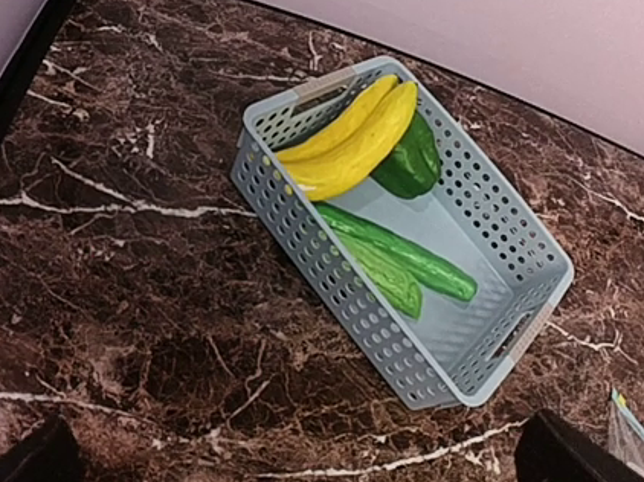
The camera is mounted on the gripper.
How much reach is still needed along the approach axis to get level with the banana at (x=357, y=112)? 0.399 m
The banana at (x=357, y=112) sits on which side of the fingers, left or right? right
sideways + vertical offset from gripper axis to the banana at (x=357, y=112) 0.059 m right, 0.055 m down
